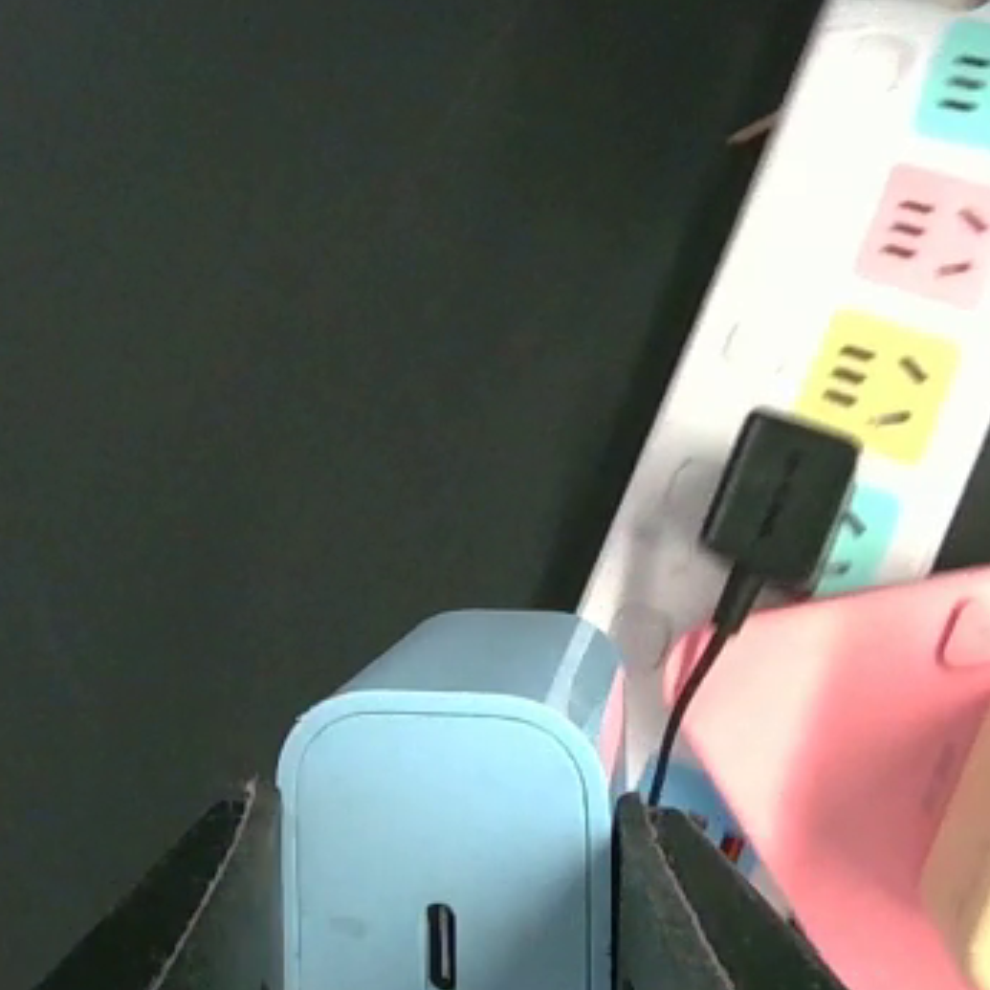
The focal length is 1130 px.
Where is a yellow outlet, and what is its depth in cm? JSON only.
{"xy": [882, 377], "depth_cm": 28.6}
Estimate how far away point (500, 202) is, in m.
0.359
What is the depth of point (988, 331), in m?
0.280
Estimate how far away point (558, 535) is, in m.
0.337
